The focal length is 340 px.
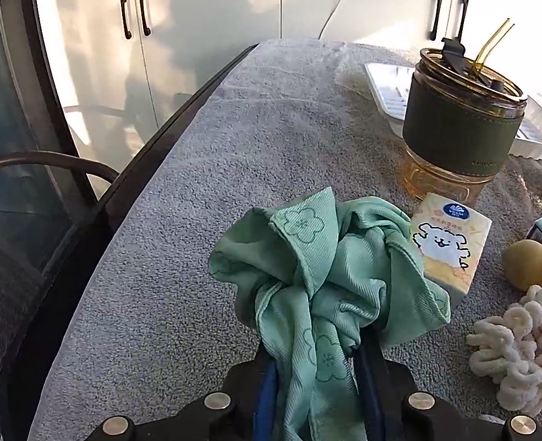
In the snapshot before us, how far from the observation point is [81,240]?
25.1 centimetres

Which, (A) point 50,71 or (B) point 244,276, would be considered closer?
(B) point 244,276

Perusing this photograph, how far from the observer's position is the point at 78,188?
1192 millimetres

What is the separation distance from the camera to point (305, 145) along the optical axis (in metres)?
0.312

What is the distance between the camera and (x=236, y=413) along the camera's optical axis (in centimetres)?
7.3

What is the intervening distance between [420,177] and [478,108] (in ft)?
0.250

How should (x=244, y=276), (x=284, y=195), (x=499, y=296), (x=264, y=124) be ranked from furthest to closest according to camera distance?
(x=264, y=124) → (x=284, y=195) → (x=499, y=296) → (x=244, y=276)

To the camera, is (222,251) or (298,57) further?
(298,57)

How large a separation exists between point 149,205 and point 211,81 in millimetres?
294

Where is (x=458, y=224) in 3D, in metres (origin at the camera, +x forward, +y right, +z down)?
(0.197, 0.120, 0.001)

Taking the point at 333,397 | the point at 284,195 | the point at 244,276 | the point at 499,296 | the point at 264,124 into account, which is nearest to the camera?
the point at 333,397

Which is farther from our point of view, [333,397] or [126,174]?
[126,174]

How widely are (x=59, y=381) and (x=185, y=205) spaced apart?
16.3cm

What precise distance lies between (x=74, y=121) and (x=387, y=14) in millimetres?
1016

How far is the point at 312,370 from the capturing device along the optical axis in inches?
3.46

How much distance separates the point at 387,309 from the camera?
3.97 inches

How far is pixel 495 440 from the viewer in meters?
0.053

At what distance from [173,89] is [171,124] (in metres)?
0.575

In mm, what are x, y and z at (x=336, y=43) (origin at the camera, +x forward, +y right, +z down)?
(624, 122, -368)

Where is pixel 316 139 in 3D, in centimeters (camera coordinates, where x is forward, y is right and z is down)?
(32.1, 4.3, -7.9)

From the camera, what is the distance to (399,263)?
3.95 inches

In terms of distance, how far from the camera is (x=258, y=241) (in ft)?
0.358

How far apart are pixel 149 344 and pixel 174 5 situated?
82.9 cm
